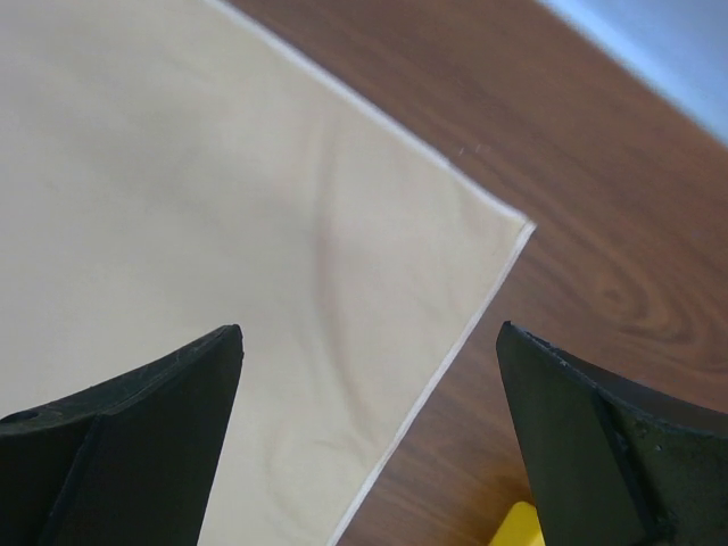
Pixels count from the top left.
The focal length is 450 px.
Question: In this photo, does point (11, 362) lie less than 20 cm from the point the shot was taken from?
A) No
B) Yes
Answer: A

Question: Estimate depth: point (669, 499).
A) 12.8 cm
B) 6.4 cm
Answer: B

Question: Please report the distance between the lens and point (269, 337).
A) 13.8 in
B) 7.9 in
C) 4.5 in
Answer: A

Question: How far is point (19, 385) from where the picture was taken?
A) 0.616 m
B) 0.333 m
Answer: B

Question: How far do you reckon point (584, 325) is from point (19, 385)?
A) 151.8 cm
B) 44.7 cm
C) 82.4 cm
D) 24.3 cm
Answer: B

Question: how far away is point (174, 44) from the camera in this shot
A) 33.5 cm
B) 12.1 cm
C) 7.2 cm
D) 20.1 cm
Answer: A

